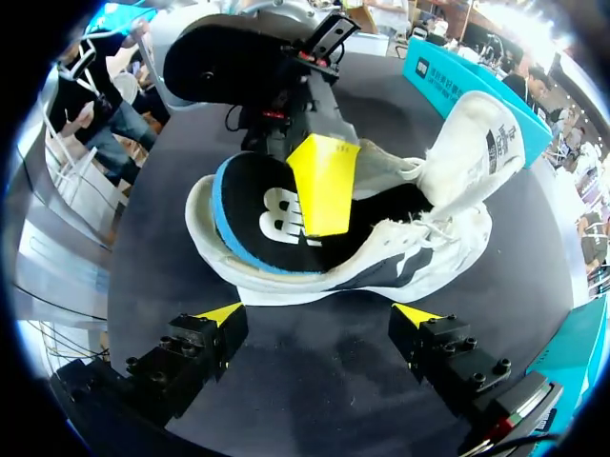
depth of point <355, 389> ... 148 mm.
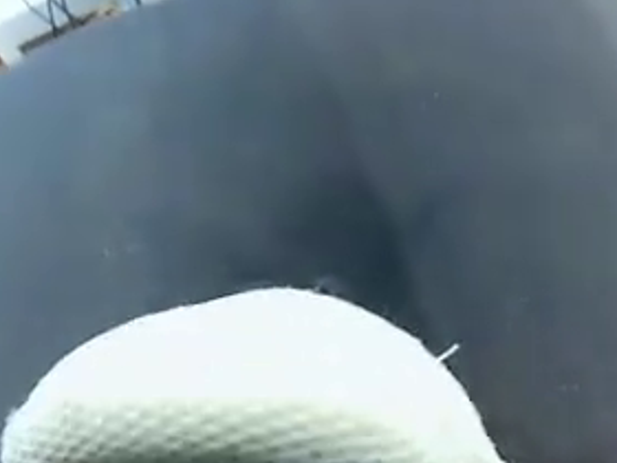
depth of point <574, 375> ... 138 mm.
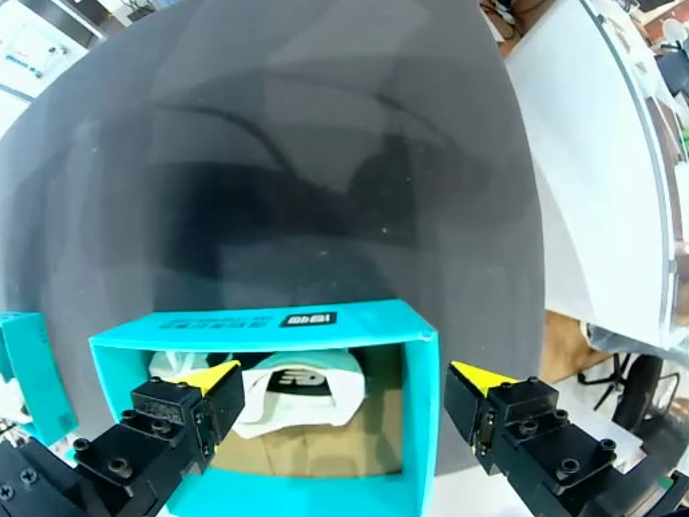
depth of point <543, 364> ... 1122 mm.
